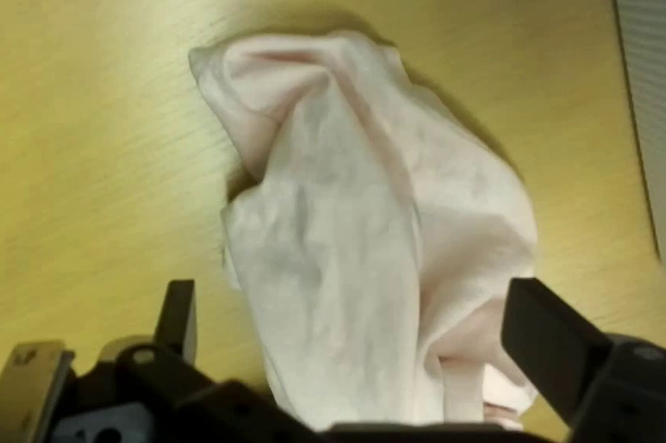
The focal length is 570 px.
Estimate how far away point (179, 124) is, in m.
0.335
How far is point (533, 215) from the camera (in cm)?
35.0
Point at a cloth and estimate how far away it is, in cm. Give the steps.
Location: (381, 233)
Edges: (225, 259), (530, 205)
Span in the image = √((530 - 225)² + (259 - 205)²) = 310 px
True span ≈ 18.0 cm
Depth = focal length × true span / span in the image = 570 × 18.0 / 310 = 33.1 cm
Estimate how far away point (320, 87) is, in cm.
30.7
